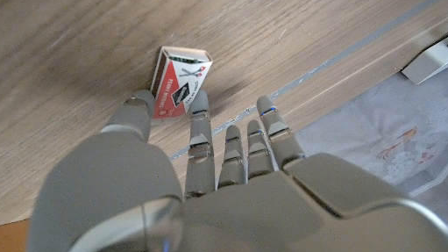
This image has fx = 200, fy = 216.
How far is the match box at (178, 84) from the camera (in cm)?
14.9
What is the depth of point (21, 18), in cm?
8.4
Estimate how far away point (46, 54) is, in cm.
9.9
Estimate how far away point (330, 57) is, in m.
0.242
